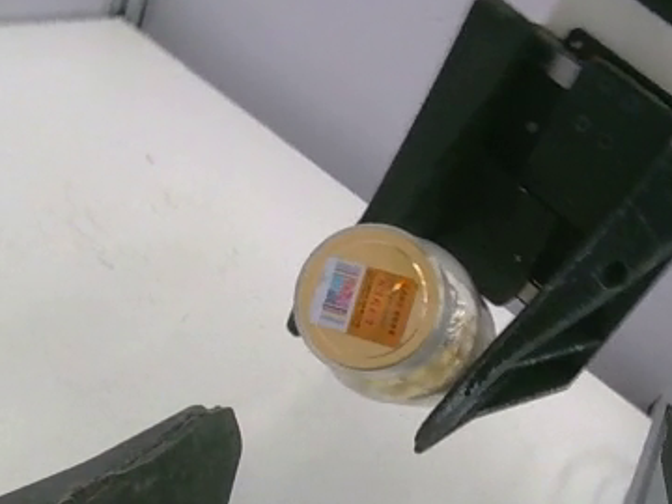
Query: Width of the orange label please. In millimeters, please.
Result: 13 millimeters
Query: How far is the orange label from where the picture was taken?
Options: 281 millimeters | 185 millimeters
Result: 185 millimeters
